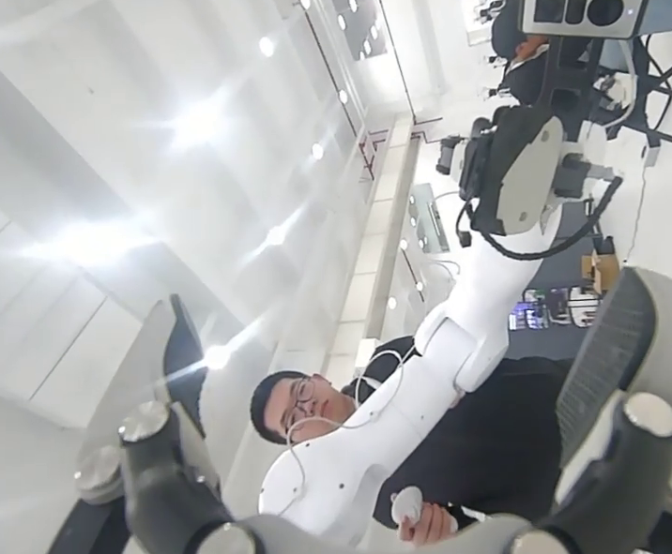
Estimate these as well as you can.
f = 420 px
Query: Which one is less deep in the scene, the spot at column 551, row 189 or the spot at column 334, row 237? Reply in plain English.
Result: Of the spot at column 551, row 189 and the spot at column 334, row 237, nearest the camera position is the spot at column 551, row 189.
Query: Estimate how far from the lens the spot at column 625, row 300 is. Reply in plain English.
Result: The z-distance from the camera to the spot at column 625, row 300 is 0.08 m.
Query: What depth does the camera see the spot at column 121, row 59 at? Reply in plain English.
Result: The distance between the lens and the spot at column 121, row 59 is 3.81 m.
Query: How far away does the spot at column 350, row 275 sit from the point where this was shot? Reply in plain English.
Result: In this image, the depth of the spot at column 350, row 275 is roughly 6.04 m.
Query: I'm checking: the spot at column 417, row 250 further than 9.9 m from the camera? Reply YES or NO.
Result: NO.
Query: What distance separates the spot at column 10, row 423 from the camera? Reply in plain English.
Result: In this image, the depth of the spot at column 10, row 423 is roughly 3.50 m.
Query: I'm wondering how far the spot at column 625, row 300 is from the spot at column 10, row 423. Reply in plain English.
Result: The distance of the spot at column 10, row 423 from the spot at column 625, row 300 is about 4.35 m.
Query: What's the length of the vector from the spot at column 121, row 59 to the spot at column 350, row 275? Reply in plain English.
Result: Taking depth into account, the spot at column 121, row 59 and the spot at column 350, row 275 are 3.55 m apart.
